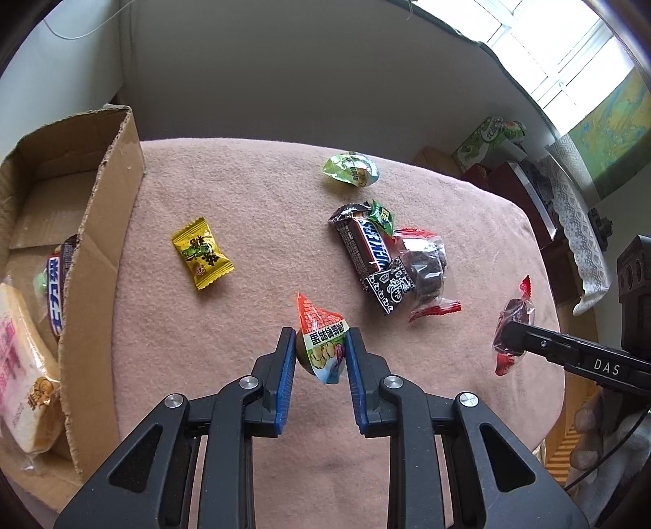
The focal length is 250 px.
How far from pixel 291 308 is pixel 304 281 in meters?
0.022

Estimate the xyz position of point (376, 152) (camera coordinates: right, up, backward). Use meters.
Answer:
(0.195, 0.413, -0.786)

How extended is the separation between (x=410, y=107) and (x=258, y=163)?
0.645 meters

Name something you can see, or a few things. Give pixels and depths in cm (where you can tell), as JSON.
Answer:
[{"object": "black-and-white patterned packet", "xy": [389, 287], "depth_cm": 16.6}, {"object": "green translucent packet", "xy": [352, 169], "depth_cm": 20.5}, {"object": "yellow wrapped candy", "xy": [202, 254], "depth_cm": 14.7}, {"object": "small green wrapper", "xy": [383, 216], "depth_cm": 19.9}, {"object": "open cardboard box", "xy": [98, 228]}, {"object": "pink blanket-covered table", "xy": [252, 195], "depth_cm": 18.5}]

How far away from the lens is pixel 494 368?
202mm

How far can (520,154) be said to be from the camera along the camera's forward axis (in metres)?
0.623

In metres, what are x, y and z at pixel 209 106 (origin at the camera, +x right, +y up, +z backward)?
(-0.293, 0.435, -0.507)

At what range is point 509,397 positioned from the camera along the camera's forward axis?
0.195 metres

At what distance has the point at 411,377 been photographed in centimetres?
17.3

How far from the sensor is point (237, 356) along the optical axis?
142mm

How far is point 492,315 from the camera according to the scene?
8.93 inches

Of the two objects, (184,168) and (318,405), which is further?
(184,168)

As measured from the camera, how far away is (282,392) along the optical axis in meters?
0.077

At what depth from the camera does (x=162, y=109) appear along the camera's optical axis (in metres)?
0.466

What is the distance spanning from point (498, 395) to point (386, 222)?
0.719 ft

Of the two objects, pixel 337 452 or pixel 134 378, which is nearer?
pixel 134 378

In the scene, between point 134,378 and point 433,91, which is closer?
point 134,378

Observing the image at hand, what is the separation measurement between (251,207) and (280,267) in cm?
5.3
